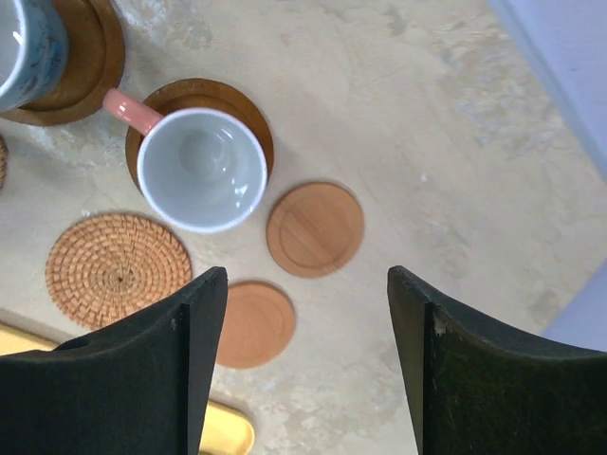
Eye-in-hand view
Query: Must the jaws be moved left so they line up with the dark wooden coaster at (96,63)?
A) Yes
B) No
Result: A
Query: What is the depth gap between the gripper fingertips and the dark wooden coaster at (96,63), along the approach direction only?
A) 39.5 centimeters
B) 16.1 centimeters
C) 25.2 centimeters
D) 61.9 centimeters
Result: B
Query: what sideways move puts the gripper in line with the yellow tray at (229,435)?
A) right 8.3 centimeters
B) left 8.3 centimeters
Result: B
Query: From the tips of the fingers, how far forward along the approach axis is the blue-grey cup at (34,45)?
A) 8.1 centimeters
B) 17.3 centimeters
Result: A
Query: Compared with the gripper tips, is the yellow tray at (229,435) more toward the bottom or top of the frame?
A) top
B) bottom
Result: B
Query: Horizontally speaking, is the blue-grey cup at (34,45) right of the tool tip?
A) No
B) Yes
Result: A
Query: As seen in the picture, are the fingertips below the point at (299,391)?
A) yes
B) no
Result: B
